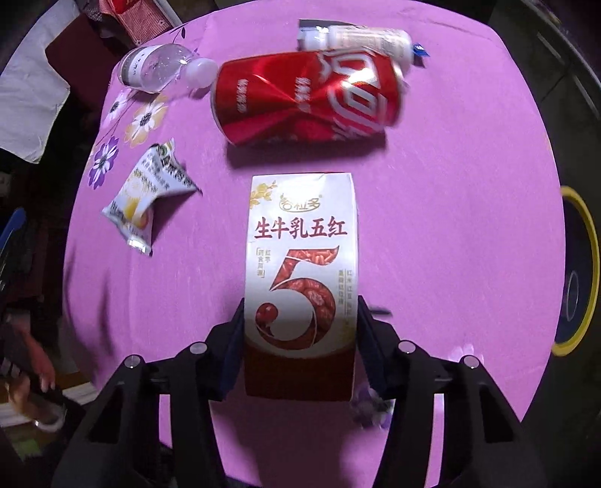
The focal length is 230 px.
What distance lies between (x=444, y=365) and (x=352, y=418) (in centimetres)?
10.3

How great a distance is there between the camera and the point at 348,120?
0.113 m

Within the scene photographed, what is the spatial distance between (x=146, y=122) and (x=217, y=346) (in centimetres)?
25.9

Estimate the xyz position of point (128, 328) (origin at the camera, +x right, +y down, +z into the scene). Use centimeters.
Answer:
(-16.2, 7.7, 16.7)

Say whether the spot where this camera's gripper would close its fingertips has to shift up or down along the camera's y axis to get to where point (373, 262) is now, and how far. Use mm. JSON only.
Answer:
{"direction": "up", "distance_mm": 27}

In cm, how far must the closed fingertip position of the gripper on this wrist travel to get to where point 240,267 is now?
5.3

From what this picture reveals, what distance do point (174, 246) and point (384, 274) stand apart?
157mm

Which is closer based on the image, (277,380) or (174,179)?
(277,380)

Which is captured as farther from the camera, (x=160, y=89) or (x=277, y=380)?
(x=160, y=89)

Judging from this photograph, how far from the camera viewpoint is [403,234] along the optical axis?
5.45 inches

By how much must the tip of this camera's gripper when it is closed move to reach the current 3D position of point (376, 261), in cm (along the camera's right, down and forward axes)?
(4.8, -2.8, 1.1)

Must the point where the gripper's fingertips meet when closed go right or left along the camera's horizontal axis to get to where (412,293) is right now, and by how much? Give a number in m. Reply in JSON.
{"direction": "right", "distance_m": 0.072}

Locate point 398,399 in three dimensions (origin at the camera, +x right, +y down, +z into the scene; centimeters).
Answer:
(3.1, 4.7, 5.6)

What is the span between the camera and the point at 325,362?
0.298ft

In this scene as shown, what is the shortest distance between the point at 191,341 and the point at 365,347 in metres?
0.134

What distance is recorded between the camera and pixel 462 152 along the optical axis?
0.135 metres

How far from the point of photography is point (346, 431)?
0.128 metres

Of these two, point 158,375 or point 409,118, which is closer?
point 158,375

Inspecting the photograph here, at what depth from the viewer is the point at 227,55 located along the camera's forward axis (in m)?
0.182

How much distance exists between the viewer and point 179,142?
6.99 inches

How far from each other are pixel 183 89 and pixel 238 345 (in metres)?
0.260

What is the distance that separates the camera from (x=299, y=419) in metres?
0.135

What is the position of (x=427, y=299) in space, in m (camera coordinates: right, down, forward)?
(0.084, 0.033, 0.131)

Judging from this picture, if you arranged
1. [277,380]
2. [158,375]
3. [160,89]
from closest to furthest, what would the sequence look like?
1. [158,375]
2. [277,380]
3. [160,89]

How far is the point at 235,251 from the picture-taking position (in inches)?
6.14

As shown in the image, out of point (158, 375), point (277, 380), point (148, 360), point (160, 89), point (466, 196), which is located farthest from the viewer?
point (160, 89)

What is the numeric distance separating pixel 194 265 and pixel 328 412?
0.478 ft
